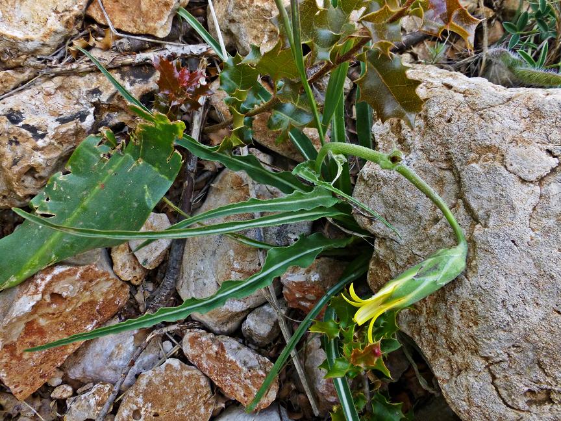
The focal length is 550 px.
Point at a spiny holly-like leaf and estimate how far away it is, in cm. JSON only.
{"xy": [389, 88], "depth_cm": 32.4}
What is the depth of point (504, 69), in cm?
41.3
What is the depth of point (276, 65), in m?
0.33
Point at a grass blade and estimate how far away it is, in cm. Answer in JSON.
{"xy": [187, 230], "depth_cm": 30.3}
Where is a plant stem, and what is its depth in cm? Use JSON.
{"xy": [396, 167], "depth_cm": 28.6}
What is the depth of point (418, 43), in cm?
44.7
